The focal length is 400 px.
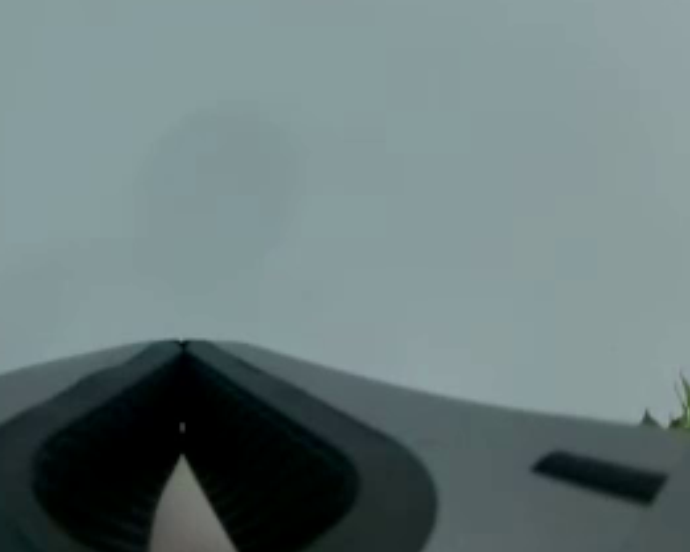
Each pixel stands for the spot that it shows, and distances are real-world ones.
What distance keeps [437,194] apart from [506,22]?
320 mm

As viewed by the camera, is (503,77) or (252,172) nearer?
(252,172)

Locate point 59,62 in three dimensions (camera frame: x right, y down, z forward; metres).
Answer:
(-0.440, -0.331, 0.457)

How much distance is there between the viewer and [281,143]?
0.53 m

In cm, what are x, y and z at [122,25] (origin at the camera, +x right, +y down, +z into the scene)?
(-33.1, -39.4, 47.7)

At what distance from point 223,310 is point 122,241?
6.55 inches

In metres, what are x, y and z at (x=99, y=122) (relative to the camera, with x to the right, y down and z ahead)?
(-0.349, -0.214, 0.474)

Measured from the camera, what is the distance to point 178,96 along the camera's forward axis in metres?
0.50

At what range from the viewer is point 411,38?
1.842 feet

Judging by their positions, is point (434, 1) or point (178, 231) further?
point (434, 1)

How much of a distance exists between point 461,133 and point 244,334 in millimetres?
403

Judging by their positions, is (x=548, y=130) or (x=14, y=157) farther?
(x=548, y=130)

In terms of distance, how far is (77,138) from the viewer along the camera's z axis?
1.536 feet

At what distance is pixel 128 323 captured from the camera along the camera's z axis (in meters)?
0.49

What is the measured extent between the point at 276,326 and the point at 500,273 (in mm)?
305

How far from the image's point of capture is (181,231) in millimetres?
502

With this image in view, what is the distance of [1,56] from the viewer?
0.38 metres

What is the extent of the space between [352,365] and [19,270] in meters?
0.48

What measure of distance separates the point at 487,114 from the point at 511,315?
0.28 m

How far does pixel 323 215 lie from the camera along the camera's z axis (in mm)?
537

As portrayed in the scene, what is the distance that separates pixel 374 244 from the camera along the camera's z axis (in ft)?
1.80
